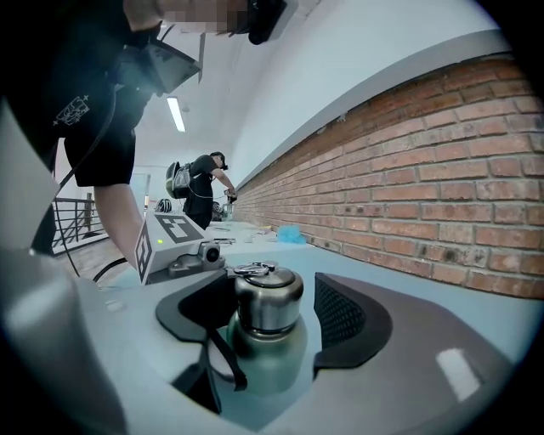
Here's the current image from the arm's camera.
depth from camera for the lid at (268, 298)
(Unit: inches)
2.8 in.
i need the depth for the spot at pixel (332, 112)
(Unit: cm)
46.0 cm.
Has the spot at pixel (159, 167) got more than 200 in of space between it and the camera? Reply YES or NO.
NO.
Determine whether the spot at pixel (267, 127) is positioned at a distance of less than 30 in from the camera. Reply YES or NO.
NO.
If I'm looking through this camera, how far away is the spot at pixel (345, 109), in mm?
422 mm.
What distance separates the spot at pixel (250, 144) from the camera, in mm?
1588 mm.
